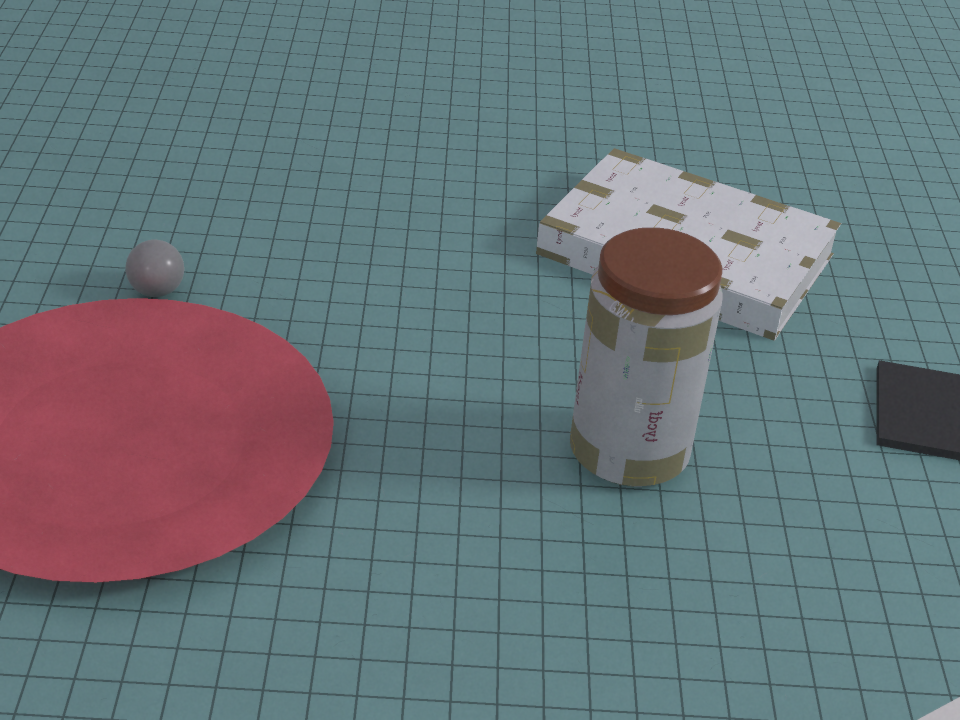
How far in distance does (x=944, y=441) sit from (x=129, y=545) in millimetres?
514

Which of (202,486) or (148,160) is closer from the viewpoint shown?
(202,486)

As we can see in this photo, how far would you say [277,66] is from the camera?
1320 mm

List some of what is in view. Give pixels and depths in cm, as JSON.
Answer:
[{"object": "book", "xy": [716, 213], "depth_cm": 112.5}, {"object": "plate", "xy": [149, 437], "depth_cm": 92.6}]

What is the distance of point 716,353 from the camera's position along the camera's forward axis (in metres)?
1.036

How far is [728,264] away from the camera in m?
1.073

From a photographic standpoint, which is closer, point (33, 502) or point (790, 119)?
point (33, 502)

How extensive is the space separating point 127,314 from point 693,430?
384 mm

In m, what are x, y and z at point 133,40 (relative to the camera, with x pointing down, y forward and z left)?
(-0.285, 1.340, 0.309)

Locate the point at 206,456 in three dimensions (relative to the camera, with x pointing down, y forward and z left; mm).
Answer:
(59, 916, 167)

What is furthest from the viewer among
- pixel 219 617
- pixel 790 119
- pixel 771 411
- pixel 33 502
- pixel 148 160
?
pixel 790 119

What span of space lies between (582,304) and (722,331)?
0.100m

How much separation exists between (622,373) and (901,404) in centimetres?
23.5

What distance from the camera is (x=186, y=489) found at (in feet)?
2.927

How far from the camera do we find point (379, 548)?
870 millimetres

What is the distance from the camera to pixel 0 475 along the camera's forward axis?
0.891 m

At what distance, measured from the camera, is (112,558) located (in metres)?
0.834

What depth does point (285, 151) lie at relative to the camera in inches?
47.58
